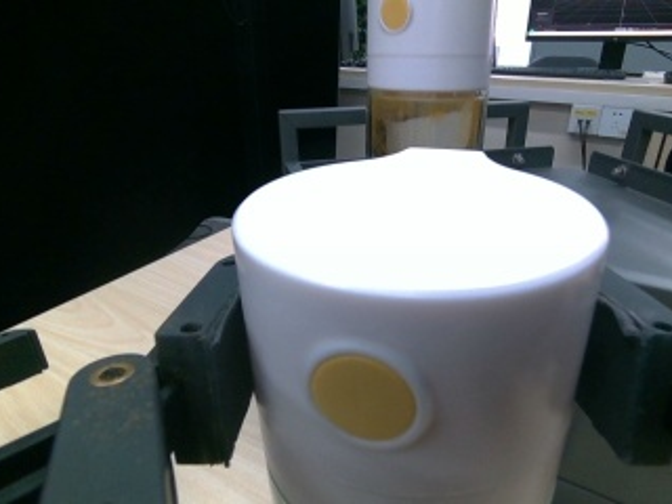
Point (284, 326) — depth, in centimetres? ~7 cm
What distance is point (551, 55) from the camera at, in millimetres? ~2158 mm
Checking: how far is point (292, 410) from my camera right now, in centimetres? ~7 cm
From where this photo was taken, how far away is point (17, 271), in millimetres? ~1203 mm
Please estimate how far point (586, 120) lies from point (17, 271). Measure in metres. ~1.65 m
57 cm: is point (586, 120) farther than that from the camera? yes
